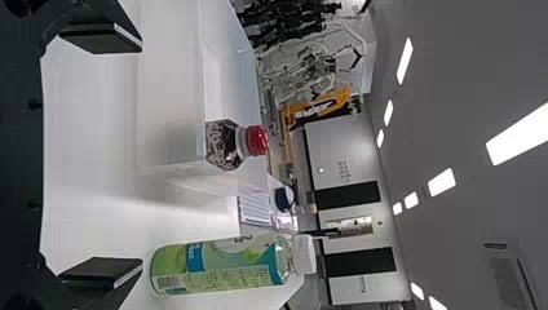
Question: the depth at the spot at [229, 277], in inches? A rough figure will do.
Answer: around 11 in

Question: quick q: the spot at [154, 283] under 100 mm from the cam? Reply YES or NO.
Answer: NO

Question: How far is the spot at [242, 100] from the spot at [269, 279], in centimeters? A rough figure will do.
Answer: around 39 cm

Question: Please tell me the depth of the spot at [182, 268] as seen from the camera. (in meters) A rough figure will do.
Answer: around 0.29 m

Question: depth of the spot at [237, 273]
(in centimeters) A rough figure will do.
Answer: around 28 cm

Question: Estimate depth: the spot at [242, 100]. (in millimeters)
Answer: around 580 mm

